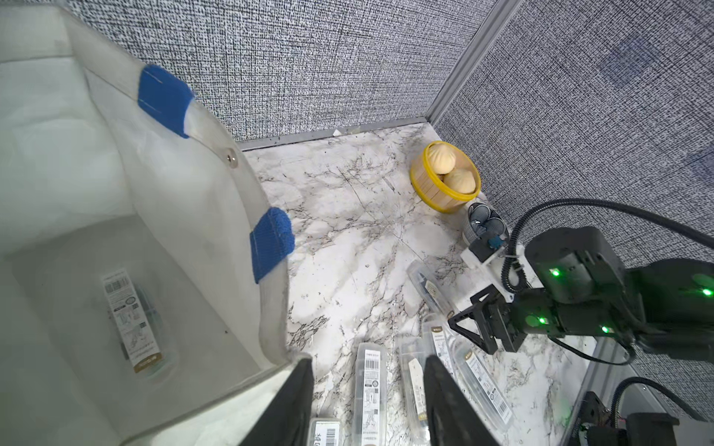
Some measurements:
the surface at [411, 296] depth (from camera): 17.7 inches
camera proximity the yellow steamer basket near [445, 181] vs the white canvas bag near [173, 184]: the white canvas bag
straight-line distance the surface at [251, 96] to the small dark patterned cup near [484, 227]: 21.7 inches
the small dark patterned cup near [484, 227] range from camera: 23.3 inches
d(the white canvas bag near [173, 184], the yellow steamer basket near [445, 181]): 20.4 inches
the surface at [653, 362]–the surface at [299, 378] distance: 35.0 inches
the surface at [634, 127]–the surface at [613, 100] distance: 2.6 inches
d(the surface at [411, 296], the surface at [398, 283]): 1.2 inches
